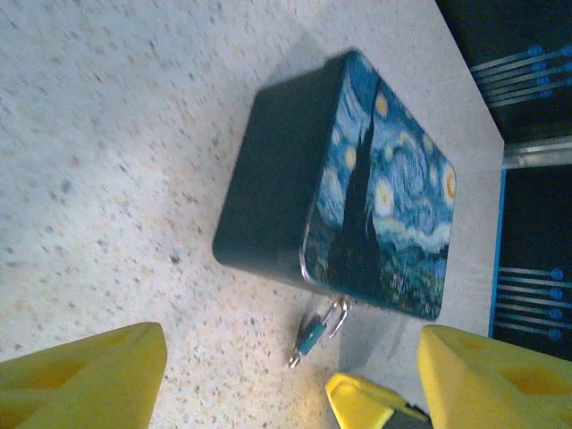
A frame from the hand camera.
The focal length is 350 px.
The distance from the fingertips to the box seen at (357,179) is 4 inches.
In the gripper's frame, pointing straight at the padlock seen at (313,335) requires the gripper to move down.
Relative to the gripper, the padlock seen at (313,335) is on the right.
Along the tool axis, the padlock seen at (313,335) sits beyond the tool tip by 5 inches.
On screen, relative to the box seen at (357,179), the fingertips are lower.
